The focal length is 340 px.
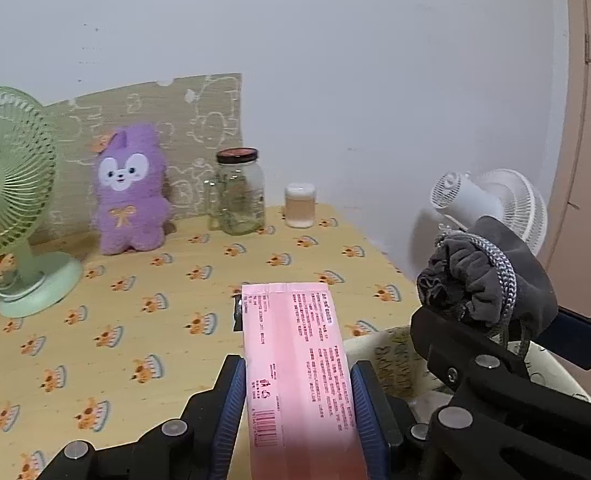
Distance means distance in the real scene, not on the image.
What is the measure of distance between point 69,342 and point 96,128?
395mm

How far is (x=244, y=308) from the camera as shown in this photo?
0.448 feet

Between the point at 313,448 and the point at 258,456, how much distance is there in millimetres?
18

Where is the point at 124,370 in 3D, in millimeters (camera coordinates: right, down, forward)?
(-179, 131, 296)

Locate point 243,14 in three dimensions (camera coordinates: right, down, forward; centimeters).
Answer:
(-9.5, -42.4, 51.7)

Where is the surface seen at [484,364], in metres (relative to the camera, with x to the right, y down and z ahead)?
(0.049, 0.031, 0.071)

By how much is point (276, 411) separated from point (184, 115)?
58.6 cm

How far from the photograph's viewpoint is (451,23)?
63.1cm

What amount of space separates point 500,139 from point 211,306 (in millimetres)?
909

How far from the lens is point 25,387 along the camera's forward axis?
253 mm

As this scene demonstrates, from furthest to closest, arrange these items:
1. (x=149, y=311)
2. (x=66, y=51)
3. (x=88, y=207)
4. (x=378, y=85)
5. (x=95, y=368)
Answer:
1. (x=378, y=85)
2. (x=88, y=207)
3. (x=66, y=51)
4. (x=149, y=311)
5. (x=95, y=368)

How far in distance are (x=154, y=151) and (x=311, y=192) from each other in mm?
284

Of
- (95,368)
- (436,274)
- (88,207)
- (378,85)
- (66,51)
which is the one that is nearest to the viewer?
(436,274)

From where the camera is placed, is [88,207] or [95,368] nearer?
[95,368]

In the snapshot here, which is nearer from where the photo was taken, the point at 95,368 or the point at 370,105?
the point at 95,368

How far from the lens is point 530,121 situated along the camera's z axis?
826mm

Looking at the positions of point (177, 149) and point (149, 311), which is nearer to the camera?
point (149, 311)

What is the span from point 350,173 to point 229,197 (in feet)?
0.996

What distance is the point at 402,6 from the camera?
586mm

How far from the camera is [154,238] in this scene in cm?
53.1

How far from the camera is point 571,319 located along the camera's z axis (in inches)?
3.72

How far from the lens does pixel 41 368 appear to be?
0.283m

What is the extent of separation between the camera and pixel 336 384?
111mm
